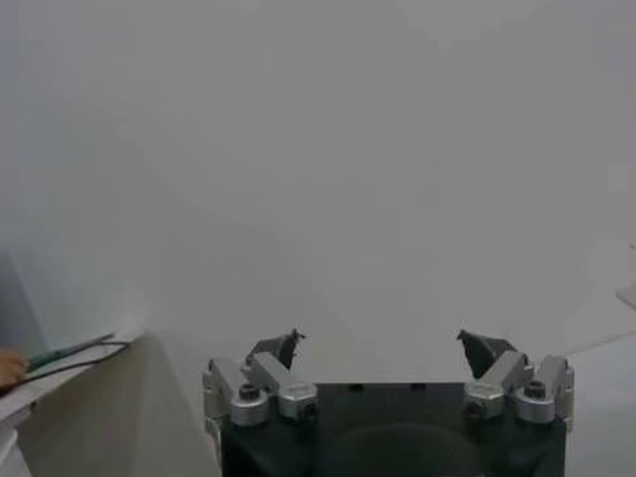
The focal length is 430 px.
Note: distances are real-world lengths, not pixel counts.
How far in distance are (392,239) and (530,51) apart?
332mm

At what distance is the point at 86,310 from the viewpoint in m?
0.76

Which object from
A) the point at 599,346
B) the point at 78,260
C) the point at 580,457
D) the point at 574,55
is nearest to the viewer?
the point at 580,457

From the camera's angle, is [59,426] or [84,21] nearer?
[84,21]

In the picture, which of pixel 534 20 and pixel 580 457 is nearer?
pixel 580 457

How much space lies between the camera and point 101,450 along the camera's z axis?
31.93 inches

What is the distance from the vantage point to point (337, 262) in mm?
680

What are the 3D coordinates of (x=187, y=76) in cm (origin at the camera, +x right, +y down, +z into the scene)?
(-19.3, -24.1, 66.5)

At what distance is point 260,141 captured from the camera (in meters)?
0.66

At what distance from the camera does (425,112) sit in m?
0.62

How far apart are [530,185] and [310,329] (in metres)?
0.41

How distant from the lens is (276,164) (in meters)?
0.67

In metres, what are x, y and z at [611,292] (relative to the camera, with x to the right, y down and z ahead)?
(0.451, 0.083, 0.622)

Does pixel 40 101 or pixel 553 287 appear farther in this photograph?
pixel 40 101

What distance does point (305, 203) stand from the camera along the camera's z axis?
0.67 metres

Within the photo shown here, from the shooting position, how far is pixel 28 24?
0.69 m

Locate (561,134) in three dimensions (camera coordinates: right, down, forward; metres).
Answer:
(0.353, -0.151, 0.595)

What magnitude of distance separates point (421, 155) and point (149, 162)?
0.42m

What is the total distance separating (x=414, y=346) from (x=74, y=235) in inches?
22.94

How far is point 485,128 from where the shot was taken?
0.61 meters

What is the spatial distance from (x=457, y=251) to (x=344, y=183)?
202 millimetres

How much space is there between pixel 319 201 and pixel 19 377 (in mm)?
452

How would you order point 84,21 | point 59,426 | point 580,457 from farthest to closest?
point 59,426 → point 84,21 → point 580,457
